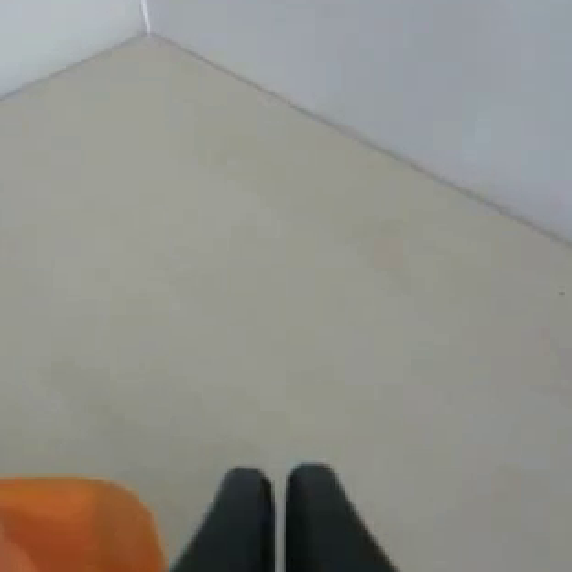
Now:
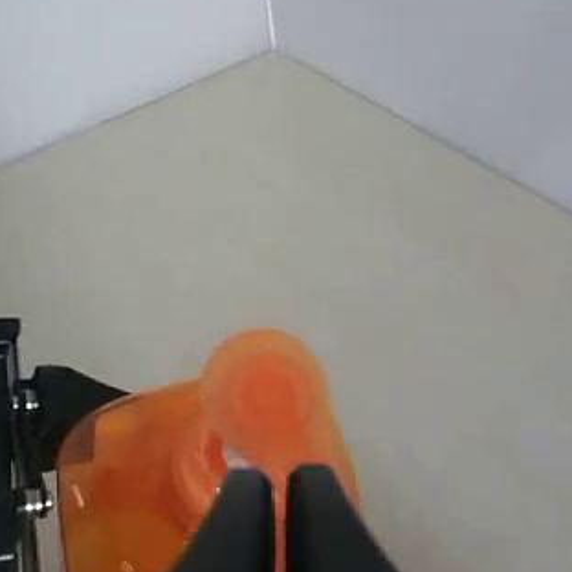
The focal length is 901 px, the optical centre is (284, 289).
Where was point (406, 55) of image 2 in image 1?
[283, 34]
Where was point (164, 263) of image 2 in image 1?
[26, 264]
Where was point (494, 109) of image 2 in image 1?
[376, 87]
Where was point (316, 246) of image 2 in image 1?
[194, 240]
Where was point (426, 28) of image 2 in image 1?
[301, 3]
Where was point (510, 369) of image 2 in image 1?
[401, 360]
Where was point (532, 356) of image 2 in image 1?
[423, 346]
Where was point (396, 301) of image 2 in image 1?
[280, 294]
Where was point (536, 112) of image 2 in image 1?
[418, 88]
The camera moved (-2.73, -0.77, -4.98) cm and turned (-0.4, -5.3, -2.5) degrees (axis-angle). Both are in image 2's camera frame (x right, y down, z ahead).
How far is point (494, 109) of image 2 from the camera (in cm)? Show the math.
In image 1: (376, 87)
Lens distortion: small
With the camera's turn undone = (376, 87) rotated by (0.4, 5.3, 2.5) degrees = (471, 84)
Shift in y = 84 - 109 = -25 px
Pixels from centre = 84 - 289 = -205 px
Depth = (focal length × move down - pixels from centre × move ahead) / shift = (901 × (-0.77) - (-205) × (-4.98)) / (-25) = (-693.77 - 1020.9) / (-25) = -1714.67 / (-25) = 68.6 cm
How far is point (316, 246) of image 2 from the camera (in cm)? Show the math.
In image 1: (194, 240)
Lens distortion: small
With the camera's turn undone = (194, 240) rotated by (0.4, 5.3, 2.5) degrees = (280, 232)
Shift in x = 280 - 316 = -36 px
Pixels from centre = 280 - 284 = -4 px
Depth = (focal length × move right - pixels from centre × move ahead) / shift = (901 × (-2.73) - (-4) × (-4.98)) / (-36) = (-2459.73 - 19.92) / (-36) = -2479.65 / (-36) = 68.9 cm
